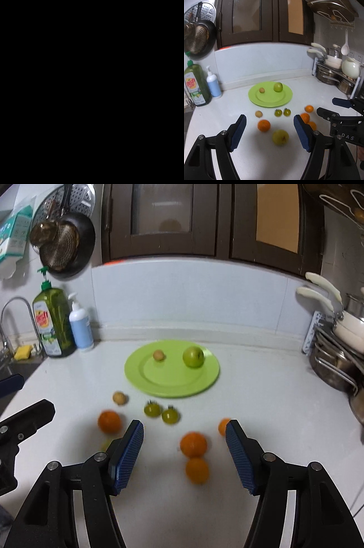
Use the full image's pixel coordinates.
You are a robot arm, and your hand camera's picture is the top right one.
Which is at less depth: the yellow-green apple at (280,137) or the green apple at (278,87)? yellow-green apple
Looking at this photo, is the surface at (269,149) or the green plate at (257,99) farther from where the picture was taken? green plate at (257,99)
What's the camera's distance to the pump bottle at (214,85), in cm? 35.4
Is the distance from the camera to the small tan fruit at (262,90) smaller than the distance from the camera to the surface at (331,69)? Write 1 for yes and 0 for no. 1
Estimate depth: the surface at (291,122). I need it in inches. 11.5
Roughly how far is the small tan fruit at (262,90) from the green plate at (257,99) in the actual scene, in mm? 68
